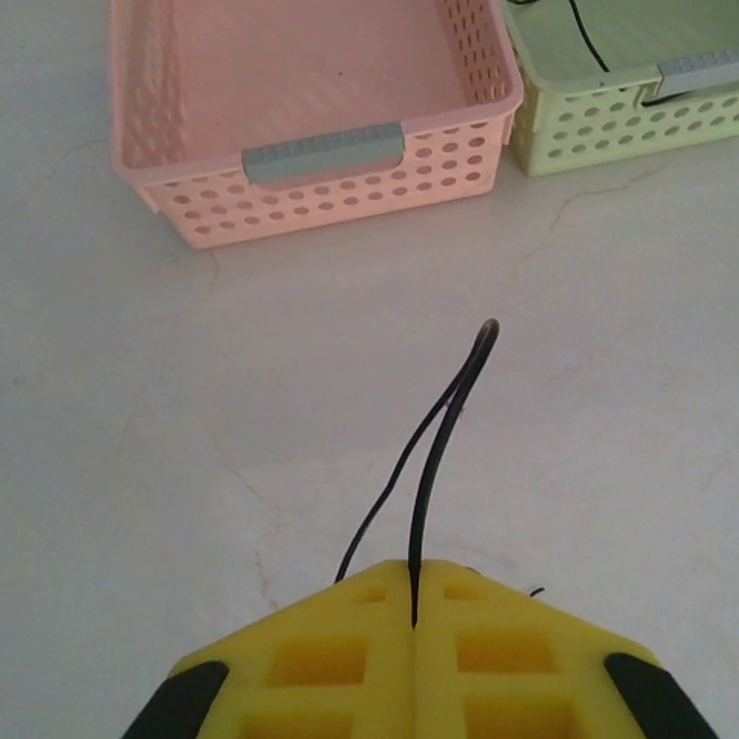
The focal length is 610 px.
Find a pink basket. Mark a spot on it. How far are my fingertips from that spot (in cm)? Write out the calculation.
Where the fingertips would meet: pixel (417, 593), depth ≈ 9.4 cm
Pink basket: pixel (322, 153), depth ≈ 29.4 cm
Ahead = object depth − fingertip depth = 29.4 − 9.4 = 20.0 cm
Right of the fingertips ≈ -4.3 cm
Down from the fingertips ≈ -14.0 cm
Total distance = √(ahead² + right² + down²) = √(20.0² + (-4.3)² + (-14.0)²) = 24.8 cm
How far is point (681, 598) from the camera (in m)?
0.289
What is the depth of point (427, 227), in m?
0.373
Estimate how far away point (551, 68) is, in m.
0.409
